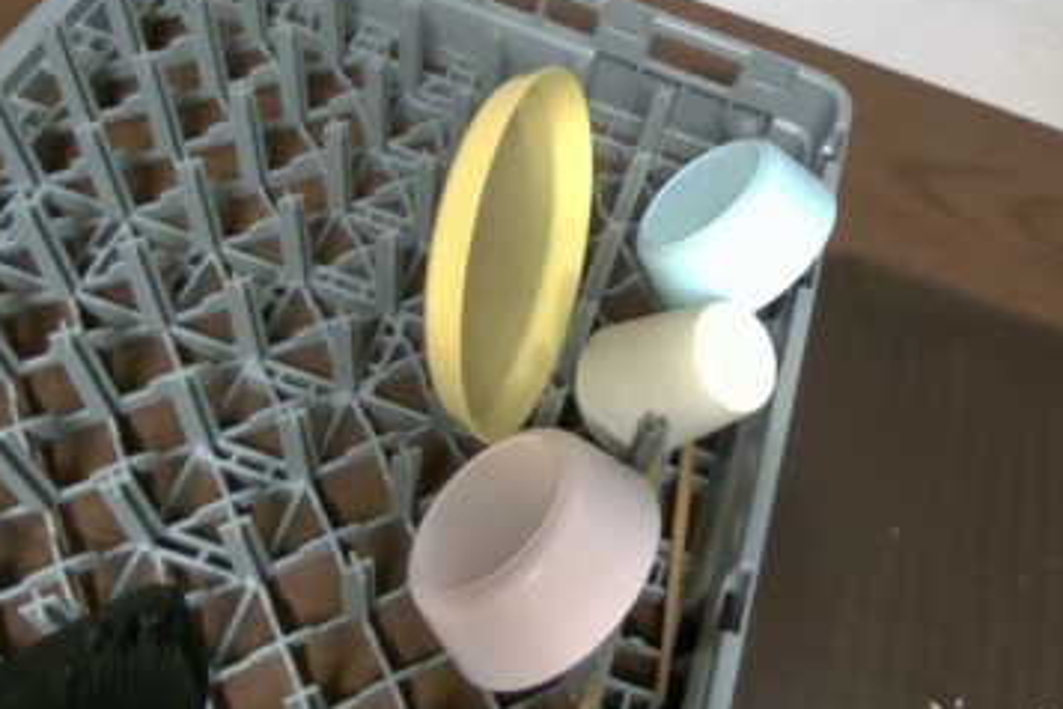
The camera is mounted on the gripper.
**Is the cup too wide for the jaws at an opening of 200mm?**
nope

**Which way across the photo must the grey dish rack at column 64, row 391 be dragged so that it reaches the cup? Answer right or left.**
right

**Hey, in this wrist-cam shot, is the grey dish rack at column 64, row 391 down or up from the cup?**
up

